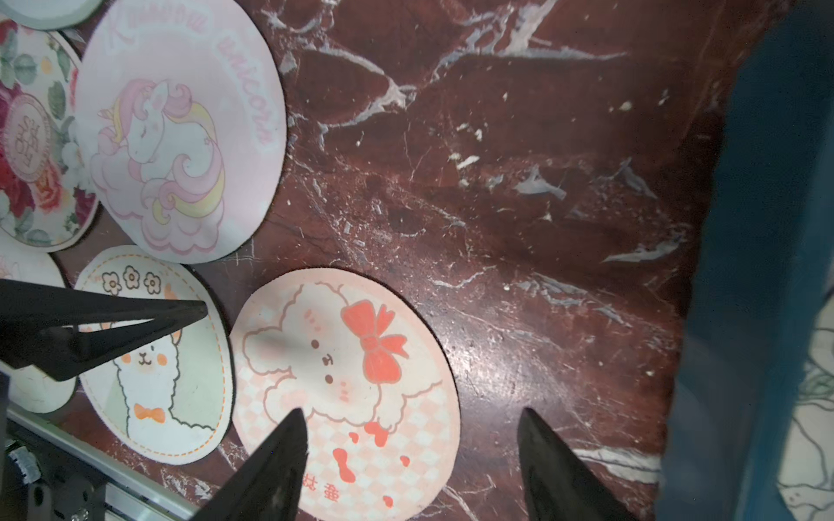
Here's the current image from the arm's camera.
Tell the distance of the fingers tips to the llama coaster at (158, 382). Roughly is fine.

Right now, the llama coaster is 0.26 meters from the gripper tips.

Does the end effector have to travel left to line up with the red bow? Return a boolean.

true

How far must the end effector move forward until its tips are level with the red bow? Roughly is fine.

Depth-wise, along the approach, the red bow lies in front of the fingers by 0.08 meters.

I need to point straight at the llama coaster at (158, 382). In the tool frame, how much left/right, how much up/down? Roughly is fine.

To line the gripper up with the llama coaster at (158, 382) in its own frame, it should move 0.21 meters to the left and 0.11 meters down.

